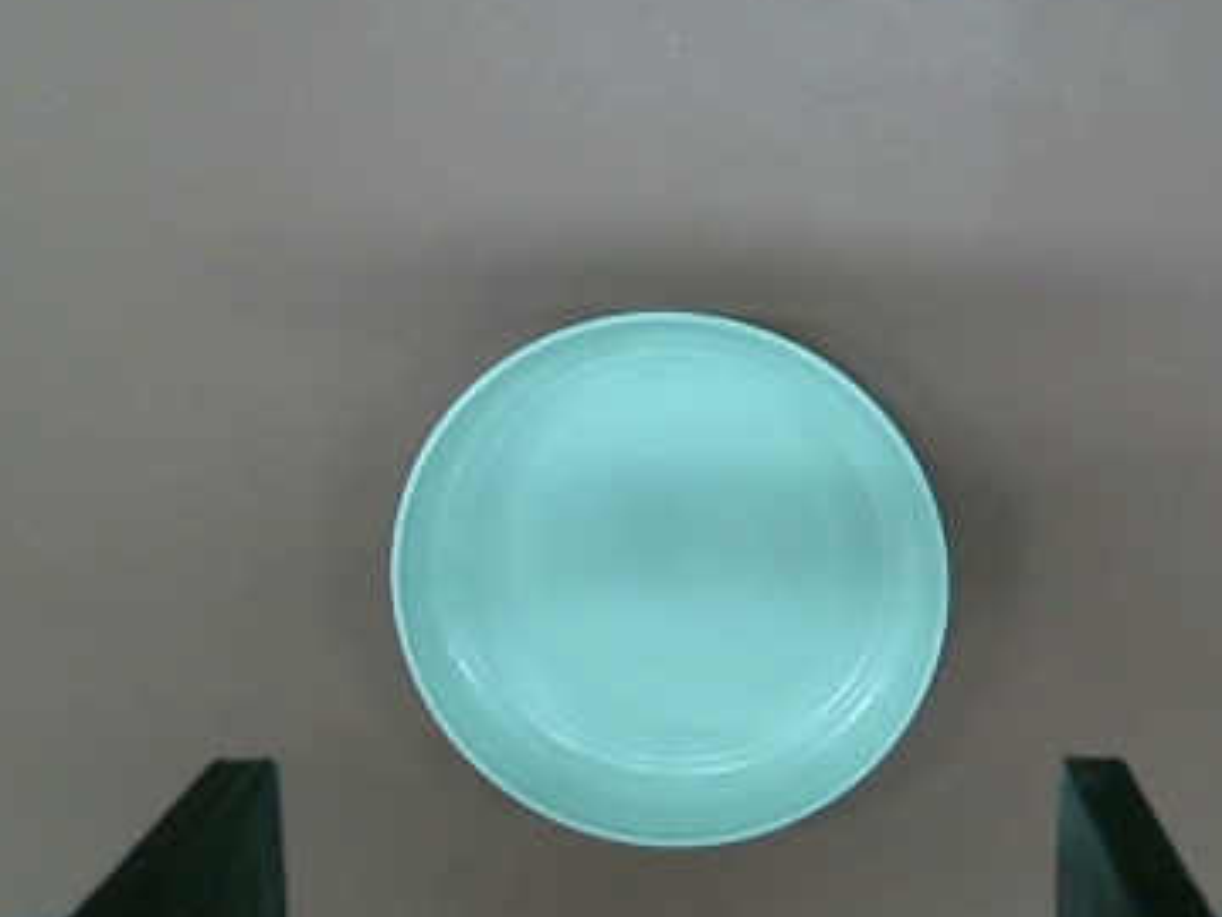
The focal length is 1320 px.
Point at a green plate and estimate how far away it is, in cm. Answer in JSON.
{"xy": [673, 565], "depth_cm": 48.7}
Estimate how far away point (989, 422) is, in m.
0.479
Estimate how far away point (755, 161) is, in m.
0.469
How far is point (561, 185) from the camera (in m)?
0.473
